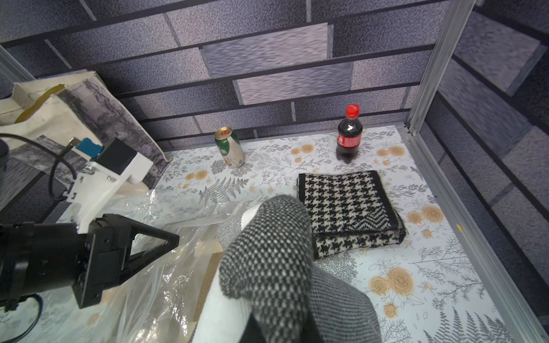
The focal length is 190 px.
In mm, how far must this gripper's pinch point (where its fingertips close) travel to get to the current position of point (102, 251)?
185

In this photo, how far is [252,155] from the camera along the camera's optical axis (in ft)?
2.159

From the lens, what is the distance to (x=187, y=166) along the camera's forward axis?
677mm

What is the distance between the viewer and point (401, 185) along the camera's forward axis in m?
0.501

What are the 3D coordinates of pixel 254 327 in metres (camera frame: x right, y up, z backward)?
(-0.008, -0.048, -0.064)

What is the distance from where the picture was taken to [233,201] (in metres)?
0.549

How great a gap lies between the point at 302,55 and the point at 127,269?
578mm

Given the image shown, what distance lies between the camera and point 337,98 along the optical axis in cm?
63.1

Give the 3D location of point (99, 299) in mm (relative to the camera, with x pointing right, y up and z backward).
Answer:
(-164, -109, -177)

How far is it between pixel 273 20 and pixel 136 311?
705 mm

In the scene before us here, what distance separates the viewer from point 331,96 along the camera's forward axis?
2.051 ft

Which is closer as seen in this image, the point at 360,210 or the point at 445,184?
the point at 360,210

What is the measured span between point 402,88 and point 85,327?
0.990 m

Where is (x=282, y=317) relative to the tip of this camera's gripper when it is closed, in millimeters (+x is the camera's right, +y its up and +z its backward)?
(1, 6, 32)

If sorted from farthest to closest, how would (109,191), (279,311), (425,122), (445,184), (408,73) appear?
(425,122)
(408,73)
(445,184)
(109,191)
(279,311)

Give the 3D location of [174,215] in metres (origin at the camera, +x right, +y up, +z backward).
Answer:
(-0.294, -0.115, -0.551)

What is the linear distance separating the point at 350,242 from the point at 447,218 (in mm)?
237

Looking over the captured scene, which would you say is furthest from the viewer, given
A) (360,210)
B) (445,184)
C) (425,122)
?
(425,122)

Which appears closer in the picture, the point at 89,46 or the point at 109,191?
the point at 109,191

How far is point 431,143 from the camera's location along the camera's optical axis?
1.986ft

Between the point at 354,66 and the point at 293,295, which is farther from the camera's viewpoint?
the point at 354,66

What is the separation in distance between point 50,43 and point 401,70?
0.999 meters

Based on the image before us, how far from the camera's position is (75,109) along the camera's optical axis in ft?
1.523

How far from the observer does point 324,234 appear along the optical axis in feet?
1.360

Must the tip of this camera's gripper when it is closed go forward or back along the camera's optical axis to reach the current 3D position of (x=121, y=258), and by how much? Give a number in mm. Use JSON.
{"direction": "forward", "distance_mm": 97}

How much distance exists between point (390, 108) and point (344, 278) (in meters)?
0.539

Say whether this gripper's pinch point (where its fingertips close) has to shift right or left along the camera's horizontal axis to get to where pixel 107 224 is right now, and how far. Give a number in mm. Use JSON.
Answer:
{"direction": "left", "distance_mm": 168}
